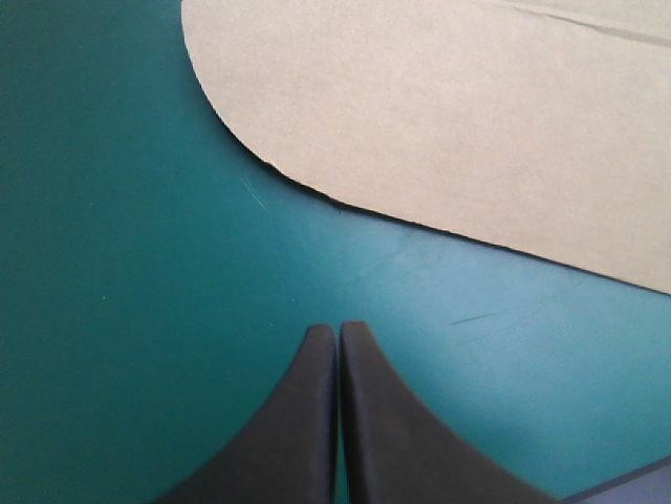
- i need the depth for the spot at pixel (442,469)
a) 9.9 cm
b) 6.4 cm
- b) 6.4 cm
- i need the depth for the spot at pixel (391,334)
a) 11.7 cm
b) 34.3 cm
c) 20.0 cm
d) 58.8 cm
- c) 20.0 cm
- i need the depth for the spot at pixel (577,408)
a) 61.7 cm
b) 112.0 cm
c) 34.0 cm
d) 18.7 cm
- d) 18.7 cm
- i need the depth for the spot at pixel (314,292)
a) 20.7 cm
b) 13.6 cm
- a) 20.7 cm
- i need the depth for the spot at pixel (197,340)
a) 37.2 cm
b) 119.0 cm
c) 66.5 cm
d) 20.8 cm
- d) 20.8 cm
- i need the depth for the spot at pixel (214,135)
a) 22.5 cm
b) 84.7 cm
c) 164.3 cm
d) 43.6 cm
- a) 22.5 cm
